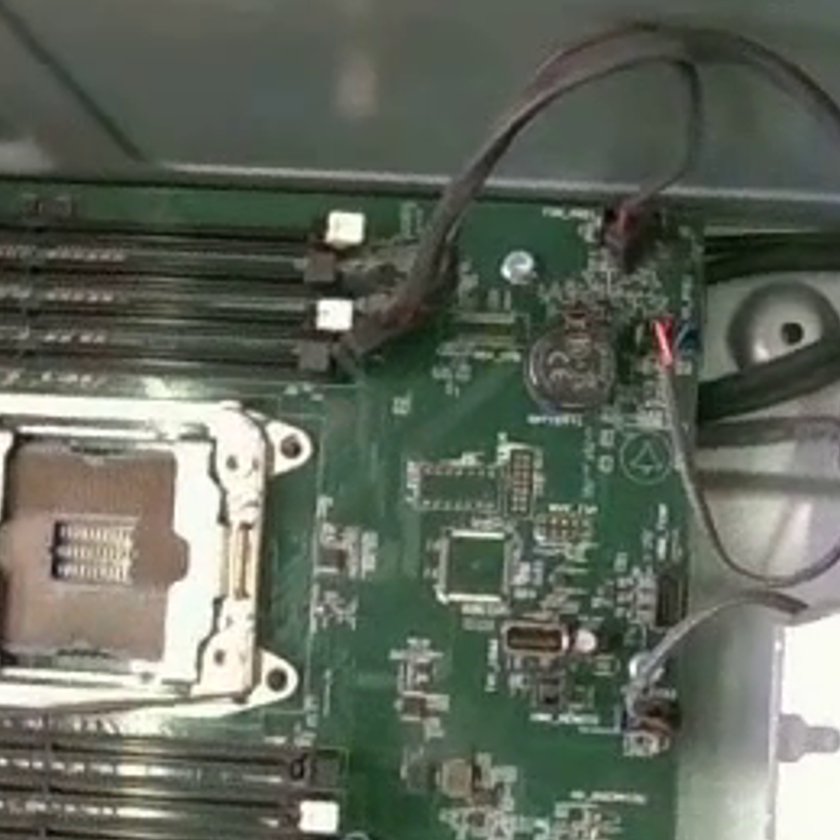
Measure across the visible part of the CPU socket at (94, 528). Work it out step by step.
True span ≈ 7.4 cm
Endpoints: (85, 704), (101, 397)
Apparent span = √((101 - 85)² + (704 - 397)²) = 307 px
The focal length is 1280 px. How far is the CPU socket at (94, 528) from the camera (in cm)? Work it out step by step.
Depth = focal length · true span / apparent span = 1280 · 7.4 / 307 = 30.9 cm
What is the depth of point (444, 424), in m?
0.309
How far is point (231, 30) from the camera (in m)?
0.230
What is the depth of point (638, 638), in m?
0.305
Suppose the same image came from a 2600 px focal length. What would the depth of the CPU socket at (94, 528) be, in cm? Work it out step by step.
Depth = focal length · true span / apparent span = 2600 · 7.4 / 307 = 62.7 cm
